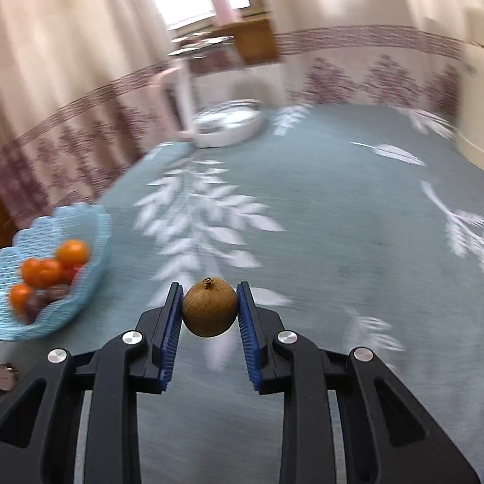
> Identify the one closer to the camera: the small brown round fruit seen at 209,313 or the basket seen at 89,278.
The small brown round fruit is in front.
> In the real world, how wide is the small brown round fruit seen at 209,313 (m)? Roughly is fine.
Just about 0.03m.
